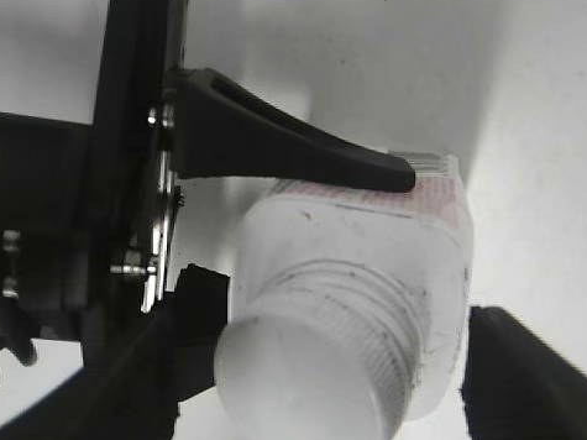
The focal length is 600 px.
pixel [402, 276] or pixel [237, 113] nearer to camera
Format: JSON

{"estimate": "pixel [402, 276]"}

Please report the distance between the lens and pixel [560, 53]. I need it in cm. Round it. Format: JSON

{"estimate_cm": 20}

Need depth of pixel [189, 365] from the camera. I need it in cm. Round it. Format: JSON

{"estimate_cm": 18}

Please tell me the depth of the cap at [314, 391] as seen from the camera. I need it in cm. Round it. Format: JSON

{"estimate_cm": 12}

How far does pixel [393, 240] lie from the point of view of this shot, in cm? Round it. Format: JSON

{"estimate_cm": 14}

Please compute the straight-line distance between pixel [451, 419] and pixel [402, 276]. I need it in cm. Round it. Format: JSON

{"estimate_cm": 16}

Say the depth of pixel [560, 174]. I need it in cm. Round it. Format: JSON

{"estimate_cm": 22}

